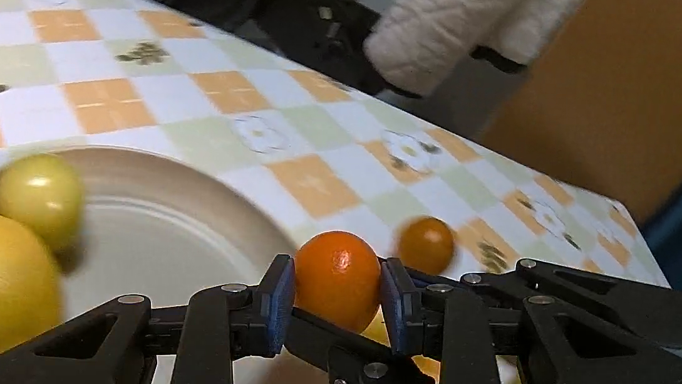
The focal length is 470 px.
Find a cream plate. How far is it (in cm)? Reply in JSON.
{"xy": [171, 229], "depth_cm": 23.8}
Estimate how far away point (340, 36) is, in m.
1.039
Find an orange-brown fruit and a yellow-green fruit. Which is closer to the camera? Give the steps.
Orange-brown fruit: at (428, 245), depth ≈ 28.9 cm
Yellow-green fruit: at (39, 197), depth ≈ 17.2 cm
Compare the depths: 17.2 < 28.9
Closer to the camera: yellow-green fruit
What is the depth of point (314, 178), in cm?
34.5
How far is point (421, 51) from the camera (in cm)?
81.4
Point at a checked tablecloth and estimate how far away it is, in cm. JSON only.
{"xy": [108, 103], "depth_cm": 29.7}
